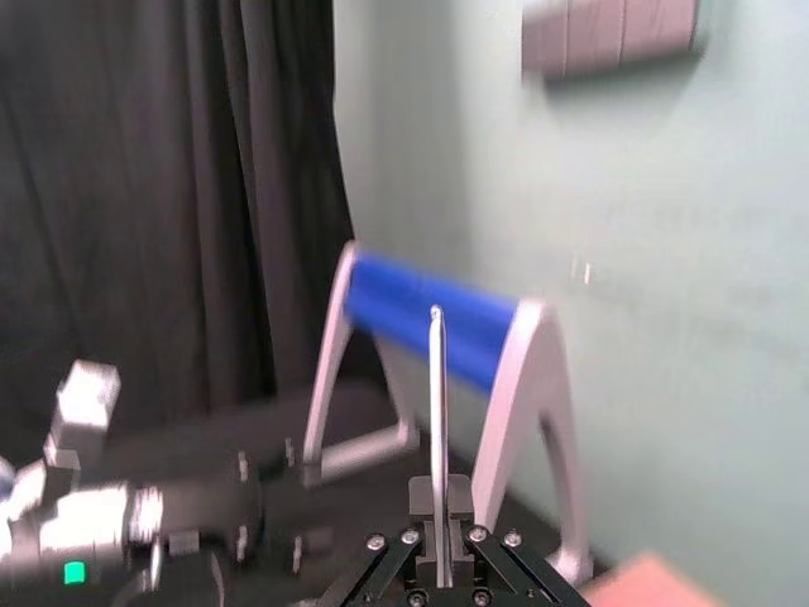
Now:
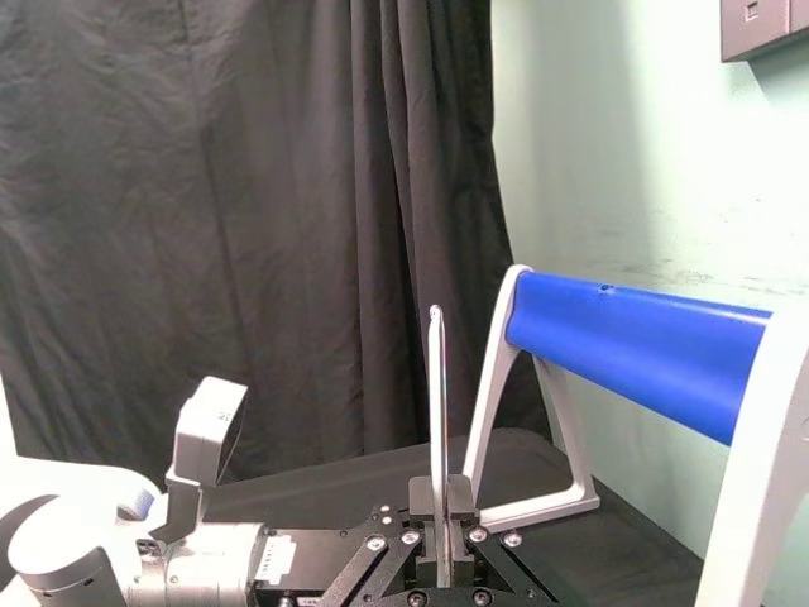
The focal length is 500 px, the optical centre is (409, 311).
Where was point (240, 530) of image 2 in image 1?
[107, 493]
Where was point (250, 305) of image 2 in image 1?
[73, 264]
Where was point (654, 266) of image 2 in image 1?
[470, 239]
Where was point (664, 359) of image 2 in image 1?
[456, 336]
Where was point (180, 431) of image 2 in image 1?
[64, 420]
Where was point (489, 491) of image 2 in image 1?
[331, 438]
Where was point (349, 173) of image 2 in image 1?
[186, 130]
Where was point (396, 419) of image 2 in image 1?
[241, 377]
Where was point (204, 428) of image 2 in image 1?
[86, 414]
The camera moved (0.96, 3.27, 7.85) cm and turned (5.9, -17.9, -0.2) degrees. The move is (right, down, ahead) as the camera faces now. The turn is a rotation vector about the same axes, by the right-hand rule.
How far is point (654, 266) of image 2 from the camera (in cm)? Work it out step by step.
In image 1: (470, 239)
Lens distortion: small
Corrected for the turn = (470, 239) rotated by (-5.9, 17.9, 0.2) degrees = (639, 288)
Shift in y = 288 - 266 = 22 px
Pixels from centre = 288 - 311 = -23 px
Depth = (focal length · move down - pixels from centre · move ahead) / shift = (500 · 3.27 - (-23) · 7.85) / 22 = (1635 - (-180.55)) / 22 = 1815.55 / 22 = 82.5 cm
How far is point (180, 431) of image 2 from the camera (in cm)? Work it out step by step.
In image 1: (64, 420)
Lens distortion: small
Corrected for the turn = (64, 420) rotated by (-5.9, 17.9, 0.2) degrees = (253, 455)
Shift in x = 253 - 180 = 73 px
Pixels from centre = 253 - 409 = -156 px
Depth = (focal length · move right - pixels from centre · move ahead) / shift = (500 · 0.96 - (-156) · 7.85) / 73 = (480 - (-1224.6)) / 73 = 1704.6 / 73 = 23.4 cm
